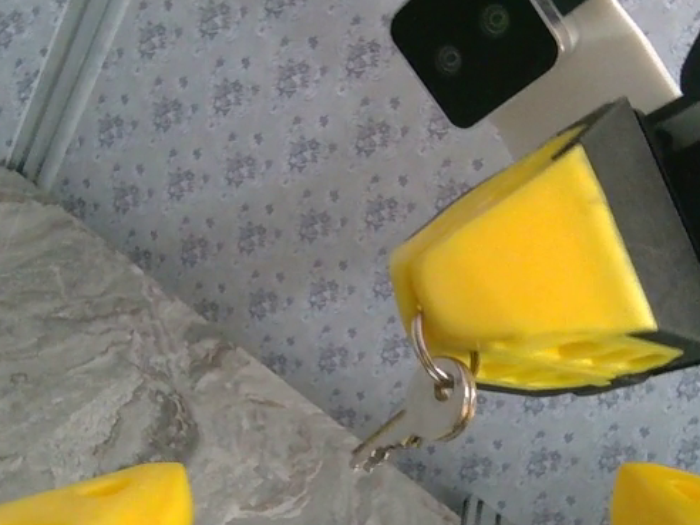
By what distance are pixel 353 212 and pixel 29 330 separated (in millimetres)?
357

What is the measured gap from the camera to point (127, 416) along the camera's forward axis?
51.8cm

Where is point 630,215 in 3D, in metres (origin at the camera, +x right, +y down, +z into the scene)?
(0.052, -0.009, 0.099)

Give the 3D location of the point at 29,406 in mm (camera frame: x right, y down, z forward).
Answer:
(-263, 118, 471)

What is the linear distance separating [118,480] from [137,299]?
613 mm

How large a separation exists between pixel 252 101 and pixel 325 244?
0.191 meters

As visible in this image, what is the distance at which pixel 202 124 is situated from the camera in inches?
28.12

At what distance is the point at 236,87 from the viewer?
68.9cm

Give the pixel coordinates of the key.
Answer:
(423, 420)

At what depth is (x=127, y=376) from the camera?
55.8cm

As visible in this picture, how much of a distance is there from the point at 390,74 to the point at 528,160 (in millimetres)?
547

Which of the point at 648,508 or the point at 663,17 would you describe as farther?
the point at 663,17

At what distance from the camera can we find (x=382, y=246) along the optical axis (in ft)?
2.223

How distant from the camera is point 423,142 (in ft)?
2.087

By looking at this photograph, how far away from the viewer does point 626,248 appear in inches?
3.64

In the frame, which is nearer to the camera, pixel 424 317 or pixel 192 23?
pixel 424 317

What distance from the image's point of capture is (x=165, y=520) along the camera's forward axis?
3.38 inches

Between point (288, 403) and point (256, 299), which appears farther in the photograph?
point (256, 299)
